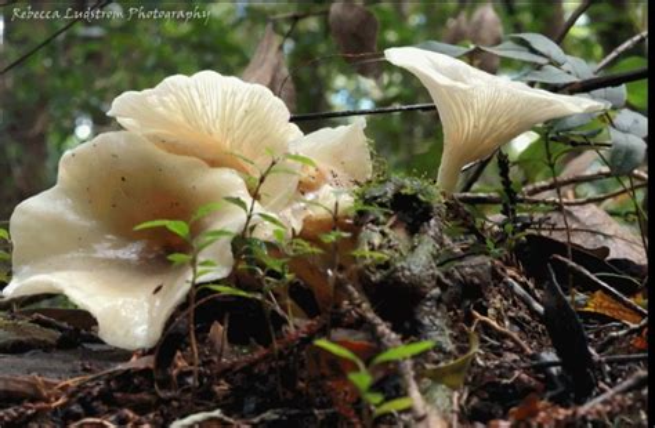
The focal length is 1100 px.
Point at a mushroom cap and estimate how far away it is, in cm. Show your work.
Location: (108, 240)
Edges: (3, 290), (241, 180)
Size in pixels = √((241 − 3)² + (290 − 180)²) = 262 px
Real size ≈ 10.2 cm
Depth = focal length × real size ÷ size in pixels = 1100 × 10.2 ÷ 262 = 42.8 cm
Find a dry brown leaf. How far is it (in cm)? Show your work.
Location: (594, 232)
Edges: (536, 217), (643, 249)
Size in pixels = √((643 − 536)² + (249 − 217)²) = 112 px
Real size ≈ 5.7 cm
Depth = focal length × real size ÷ size in pixels = 1100 × 5.7 ÷ 112 = 56.0 cm
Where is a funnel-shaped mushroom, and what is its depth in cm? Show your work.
Location: (478, 108)
Edges: (384, 55), (603, 108)
Size in pixels = √((603 − 384)² + (108 − 55)²) = 225 px
Real size ≈ 9.1 cm
Depth = focal length × real size ÷ size in pixels = 1100 × 9.1 ÷ 225 = 44.5 cm
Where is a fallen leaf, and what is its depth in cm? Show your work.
Location: (568, 340)
Edges: (550, 269), (587, 396)
Size in pixels = √((587 − 550)² + (396 − 269)²) = 132 px
Real size ≈ 4.4 cm
Depth = focal length × real size ÷ size in pixels = 1100 × 4.4 ÷ 132 = 36.7 cm
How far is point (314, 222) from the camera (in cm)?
41.9
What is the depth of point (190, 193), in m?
0.431
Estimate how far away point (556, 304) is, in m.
0.376
